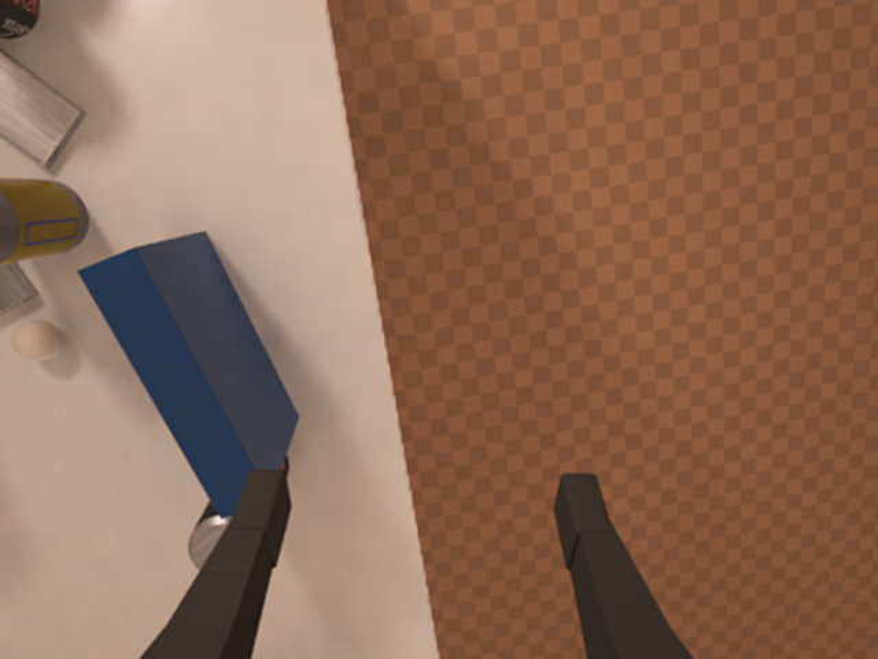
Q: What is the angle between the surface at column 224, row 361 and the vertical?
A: 0 degrees
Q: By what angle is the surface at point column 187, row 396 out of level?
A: 0 degrees
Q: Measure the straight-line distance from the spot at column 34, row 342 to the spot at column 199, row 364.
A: 7.8 inches
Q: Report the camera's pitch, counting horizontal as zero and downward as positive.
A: 75 degrees
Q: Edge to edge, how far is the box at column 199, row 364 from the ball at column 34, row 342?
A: 4.2 inches
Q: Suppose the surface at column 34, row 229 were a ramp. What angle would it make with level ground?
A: 90 degrees
